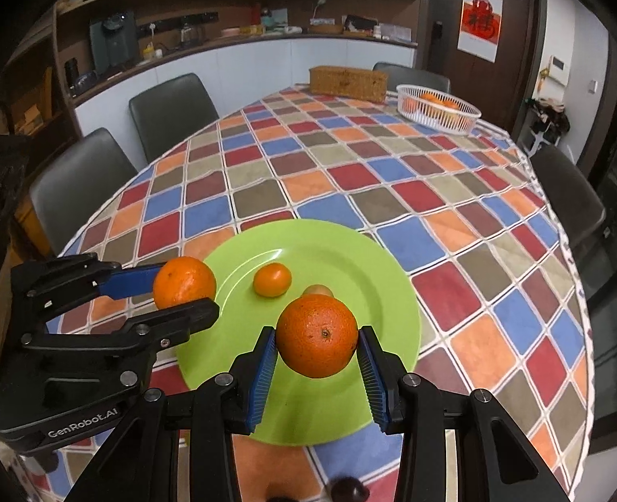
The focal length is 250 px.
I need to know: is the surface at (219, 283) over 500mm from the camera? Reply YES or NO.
NO
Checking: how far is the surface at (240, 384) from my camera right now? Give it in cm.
7.5
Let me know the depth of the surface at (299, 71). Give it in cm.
154.8
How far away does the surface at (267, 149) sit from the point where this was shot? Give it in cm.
44.0
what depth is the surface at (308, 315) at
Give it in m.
0.108
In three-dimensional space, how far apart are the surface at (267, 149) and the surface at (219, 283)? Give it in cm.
30.6
